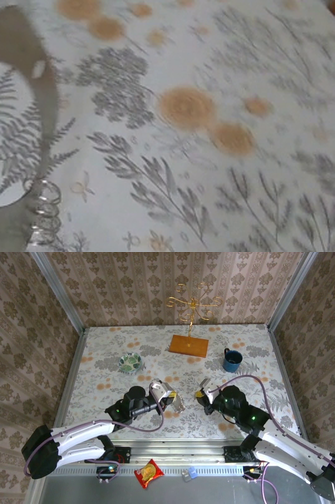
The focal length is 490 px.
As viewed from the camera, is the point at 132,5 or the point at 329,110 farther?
the point at 132,5

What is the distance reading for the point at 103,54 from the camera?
39.8 centimetres

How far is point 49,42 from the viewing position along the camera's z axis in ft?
1.318

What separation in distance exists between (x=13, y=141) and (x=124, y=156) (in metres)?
0.080

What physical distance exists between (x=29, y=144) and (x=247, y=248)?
160 mm

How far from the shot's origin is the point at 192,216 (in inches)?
12.49

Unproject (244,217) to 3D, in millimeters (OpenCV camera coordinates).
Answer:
(48, 58, 321)

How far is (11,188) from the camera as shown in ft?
1.029

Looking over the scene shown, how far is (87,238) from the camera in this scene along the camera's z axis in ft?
0.981

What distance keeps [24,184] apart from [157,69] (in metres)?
0.143

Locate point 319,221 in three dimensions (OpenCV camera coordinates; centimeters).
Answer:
(9.5, 6.0, 32.5)

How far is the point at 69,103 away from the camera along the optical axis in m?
0.363

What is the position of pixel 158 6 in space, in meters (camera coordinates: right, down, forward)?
(-0.009, -0.108, 0.442)

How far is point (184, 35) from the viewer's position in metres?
0.421

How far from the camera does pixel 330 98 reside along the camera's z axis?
1.286 ft

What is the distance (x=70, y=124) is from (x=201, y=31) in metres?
0.147

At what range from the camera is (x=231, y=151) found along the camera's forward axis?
1.153 feet

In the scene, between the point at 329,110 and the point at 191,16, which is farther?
the point at 191,16

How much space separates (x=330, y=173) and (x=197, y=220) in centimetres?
10.1

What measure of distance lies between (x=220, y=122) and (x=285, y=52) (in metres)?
0.099
